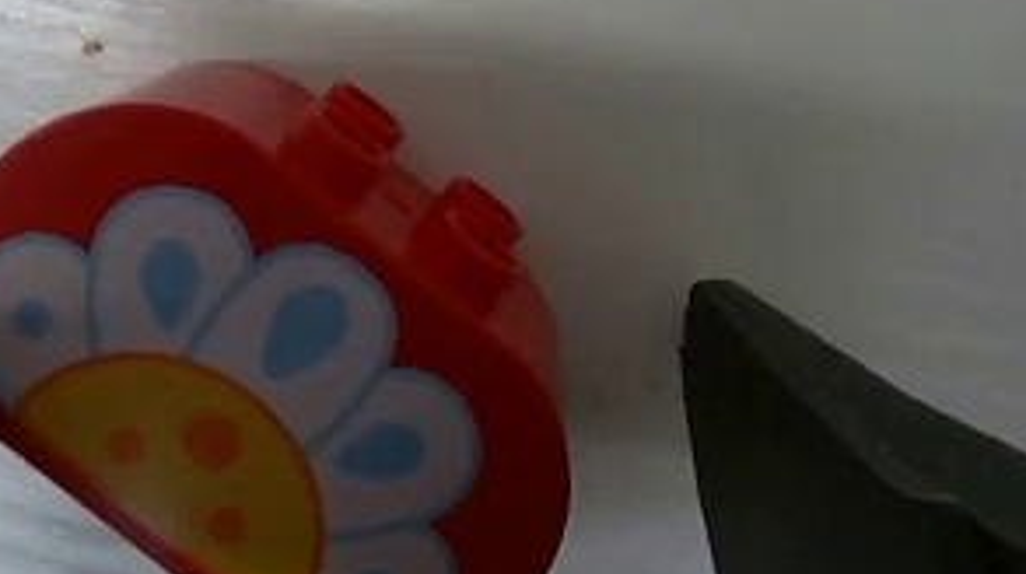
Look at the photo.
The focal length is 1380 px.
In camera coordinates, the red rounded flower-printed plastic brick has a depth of 123 mm.
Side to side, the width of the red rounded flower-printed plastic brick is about 43 mm.
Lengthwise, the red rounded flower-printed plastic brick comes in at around 61 mm.
